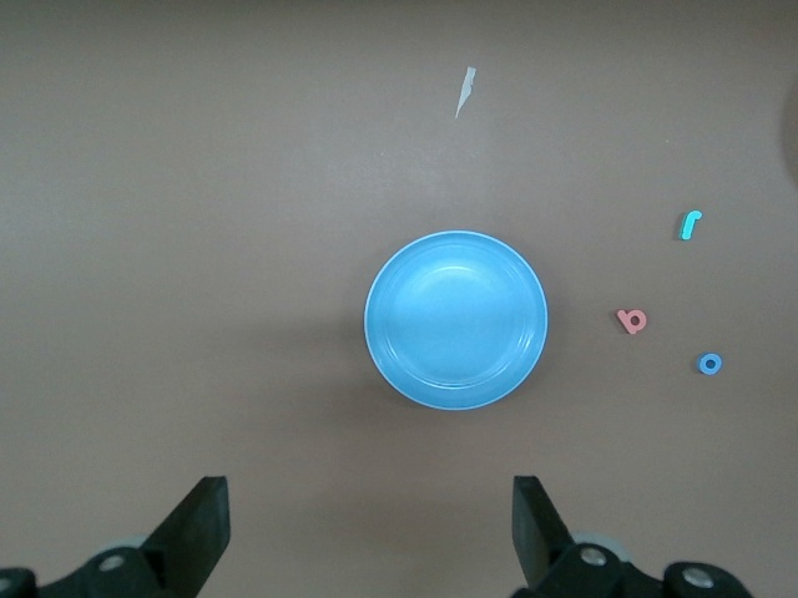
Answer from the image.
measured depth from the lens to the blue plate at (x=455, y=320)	54.3 cm.
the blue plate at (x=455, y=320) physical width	19.7 cm.
